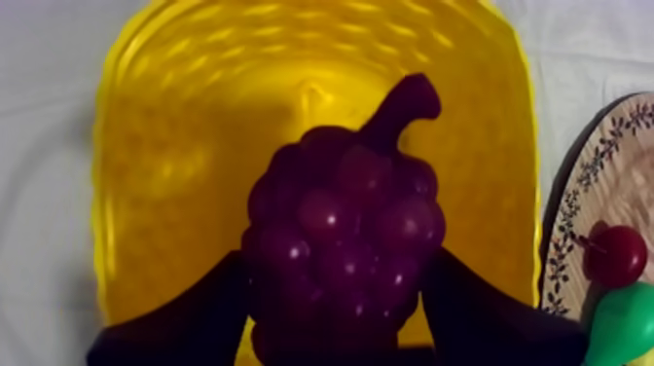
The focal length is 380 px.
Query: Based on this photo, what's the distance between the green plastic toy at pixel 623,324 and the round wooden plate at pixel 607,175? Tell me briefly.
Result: Best guess: 4.9 in.
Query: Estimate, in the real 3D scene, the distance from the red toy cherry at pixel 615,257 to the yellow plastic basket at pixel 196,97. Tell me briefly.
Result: Just about 12.6 in.
